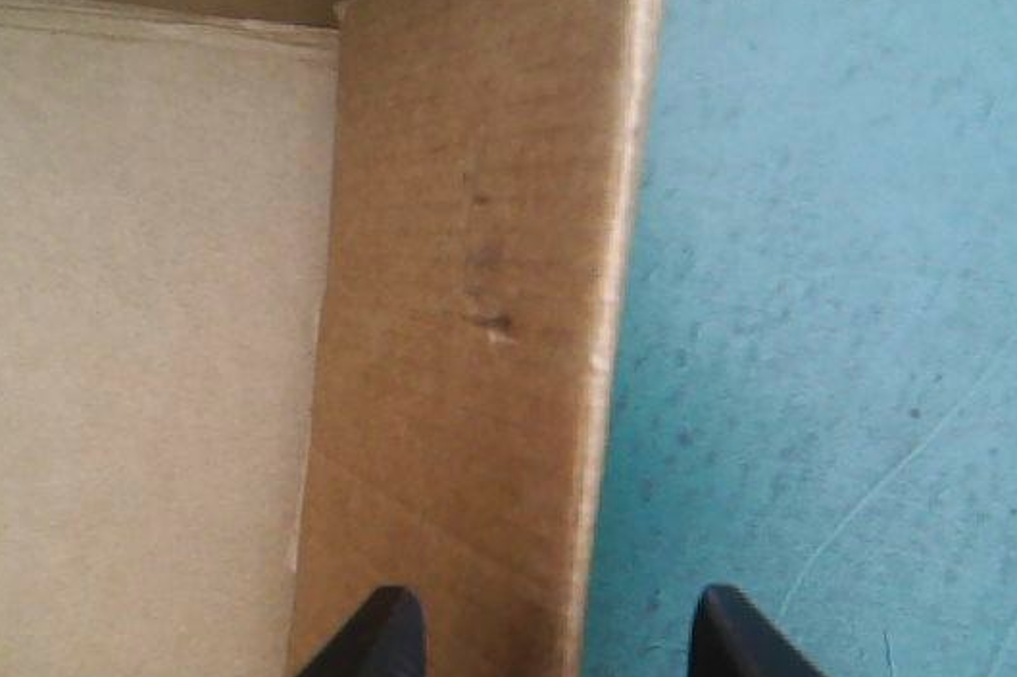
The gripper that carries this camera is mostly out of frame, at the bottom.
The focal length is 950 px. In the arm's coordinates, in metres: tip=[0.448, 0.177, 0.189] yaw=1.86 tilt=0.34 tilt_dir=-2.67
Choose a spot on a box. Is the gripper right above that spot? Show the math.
Box: pixel (133, 402)
Where the gripper would land: (550, 655)
Offset right in the image: about -0.102 m
Offset up in the image: about 0.028 m
Image right, in the arm's axes = (cos(yaw), sin(yaw)) = (cos(1.86), sin(1.86)) = (-0.285, 0.958)
Image up, in the arm's axes = (-sin(yaw), cos(yaw)) = (-0.958, -0.285)
Move = offset right * image right + offset up * image up = -0.102 * (-0.285, 0.958) + 0.028 * (-0.958, -0.285) = (0.002, -0.106) m
Goal = tip + move = (0.448, 0.177) + (0.002, -0.106) = (0.450, 0.071) m
Length of the move = sqrt(0.002^2 + (-0.106)^2) = 0.106 m
Lined up (within 0.02 m)? 0.106 >= 0.02, so no
